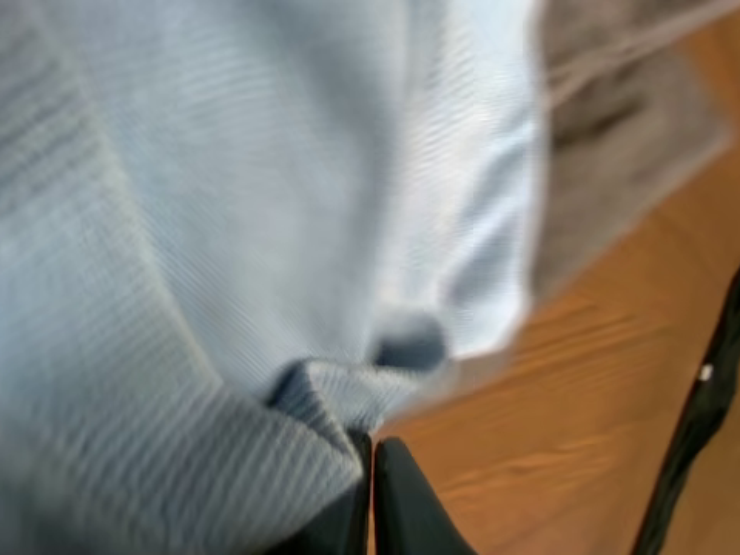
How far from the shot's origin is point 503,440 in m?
0.32

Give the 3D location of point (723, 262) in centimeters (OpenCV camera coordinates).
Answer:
(47.5, -2.0, 66.1)

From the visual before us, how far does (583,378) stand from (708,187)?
268mm

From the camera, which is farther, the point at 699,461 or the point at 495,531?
the point at 699,461

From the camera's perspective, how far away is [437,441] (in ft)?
0.85

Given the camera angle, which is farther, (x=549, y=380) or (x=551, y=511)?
(x=551, y=511)

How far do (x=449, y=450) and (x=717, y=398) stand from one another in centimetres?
78.9

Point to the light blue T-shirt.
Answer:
[190, 232]

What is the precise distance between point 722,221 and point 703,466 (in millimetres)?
676

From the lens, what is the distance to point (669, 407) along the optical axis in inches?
26.50

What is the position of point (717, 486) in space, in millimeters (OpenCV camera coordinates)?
(702, 422, 990)

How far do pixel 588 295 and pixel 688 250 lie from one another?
241mm

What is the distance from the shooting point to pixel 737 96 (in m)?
0.48

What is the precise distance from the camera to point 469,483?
0.30m

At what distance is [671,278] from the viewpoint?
49.4cm

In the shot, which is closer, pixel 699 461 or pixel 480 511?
pixel 480 511

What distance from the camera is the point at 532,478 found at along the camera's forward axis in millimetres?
371

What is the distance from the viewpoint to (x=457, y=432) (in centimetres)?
26.9
